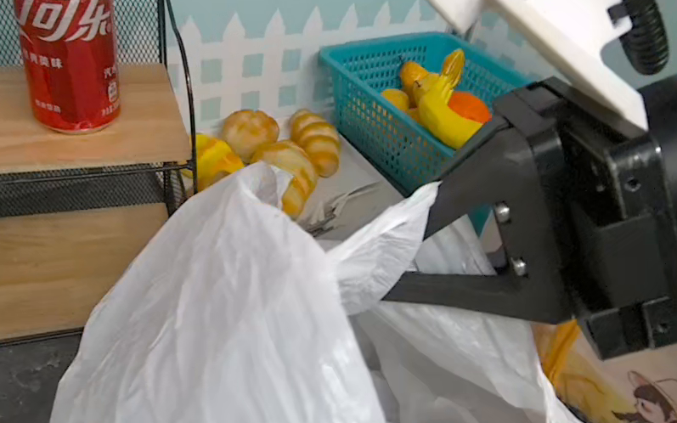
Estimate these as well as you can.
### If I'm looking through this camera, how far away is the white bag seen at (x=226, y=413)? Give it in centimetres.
That's 12.3 centimetres.

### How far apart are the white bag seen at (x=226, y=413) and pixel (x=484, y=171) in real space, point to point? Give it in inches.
Around 4.6 inches, point to point.

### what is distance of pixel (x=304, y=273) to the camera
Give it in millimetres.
Close to 138 millimetres.

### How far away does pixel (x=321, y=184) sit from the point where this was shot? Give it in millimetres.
Depth: 718 millimetres.

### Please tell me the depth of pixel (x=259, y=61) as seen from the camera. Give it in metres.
0.759 metres or so.

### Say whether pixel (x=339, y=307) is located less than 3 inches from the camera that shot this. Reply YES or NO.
NO.

